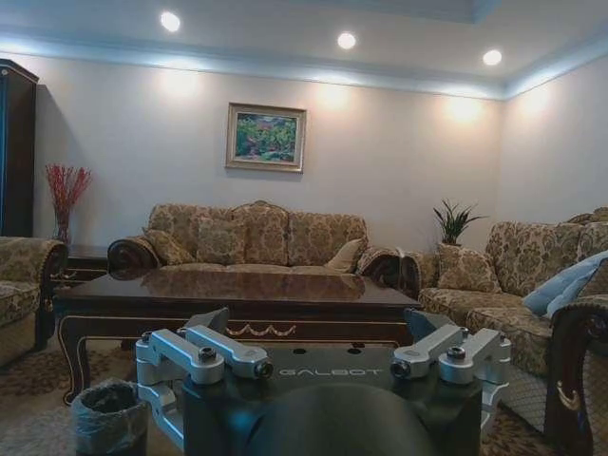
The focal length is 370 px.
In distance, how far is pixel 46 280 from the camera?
7.387 feet

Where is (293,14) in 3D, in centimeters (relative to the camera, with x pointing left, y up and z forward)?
(4.0, 179.1, 309.0)

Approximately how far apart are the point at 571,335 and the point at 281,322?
119.5 centimetres

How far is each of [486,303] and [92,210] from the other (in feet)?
11.535

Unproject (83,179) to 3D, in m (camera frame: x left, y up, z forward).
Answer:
(2.074, 0.483, 3.578)

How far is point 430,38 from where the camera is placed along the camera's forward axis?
3329 mm

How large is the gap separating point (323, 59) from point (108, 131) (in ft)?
7.458

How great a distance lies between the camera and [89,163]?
3.637m

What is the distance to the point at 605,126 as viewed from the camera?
2891 millimetres

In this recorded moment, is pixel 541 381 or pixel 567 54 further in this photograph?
pixel 567 54

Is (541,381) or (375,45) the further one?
(375,45)

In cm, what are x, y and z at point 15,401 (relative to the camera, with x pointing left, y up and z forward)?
(129.3, -79.2, 169.6)

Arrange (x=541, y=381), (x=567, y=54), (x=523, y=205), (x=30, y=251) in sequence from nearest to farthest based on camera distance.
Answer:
(x=541, y=381) → (x=30, y=251) → (x=567, y=54) → (x=523, y=205)

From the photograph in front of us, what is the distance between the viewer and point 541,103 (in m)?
3.582

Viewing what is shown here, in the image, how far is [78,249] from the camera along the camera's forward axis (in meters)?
3.296

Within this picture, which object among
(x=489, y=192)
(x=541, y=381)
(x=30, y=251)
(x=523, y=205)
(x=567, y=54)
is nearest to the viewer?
(x=541, y=381)

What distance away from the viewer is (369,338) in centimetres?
183.9

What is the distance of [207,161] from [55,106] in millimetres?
1527

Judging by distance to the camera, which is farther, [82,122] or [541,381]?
[82,122]

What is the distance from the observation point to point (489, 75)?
3978 mm

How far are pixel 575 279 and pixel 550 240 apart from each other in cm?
80.4

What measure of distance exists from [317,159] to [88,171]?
228.0cm

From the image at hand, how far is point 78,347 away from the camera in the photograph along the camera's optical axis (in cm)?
168.4
